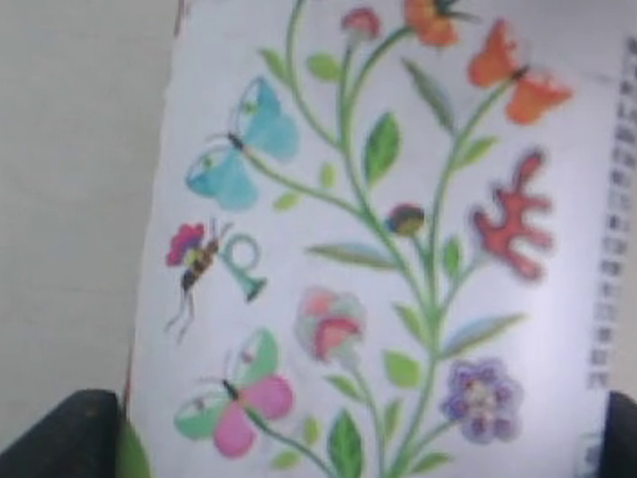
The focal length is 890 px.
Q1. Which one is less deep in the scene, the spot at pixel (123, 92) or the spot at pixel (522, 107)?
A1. the spot at pixel (522, 107)

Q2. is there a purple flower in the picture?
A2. yes, there's a purple flower near the lower right.

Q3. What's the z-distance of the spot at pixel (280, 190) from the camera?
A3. 0.091 m

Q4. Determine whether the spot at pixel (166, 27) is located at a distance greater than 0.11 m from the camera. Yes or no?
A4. yes

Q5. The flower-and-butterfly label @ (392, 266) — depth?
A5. 0.090 m

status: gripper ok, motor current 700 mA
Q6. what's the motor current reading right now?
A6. 700 mA

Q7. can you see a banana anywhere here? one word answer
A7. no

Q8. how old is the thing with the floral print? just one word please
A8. unknown

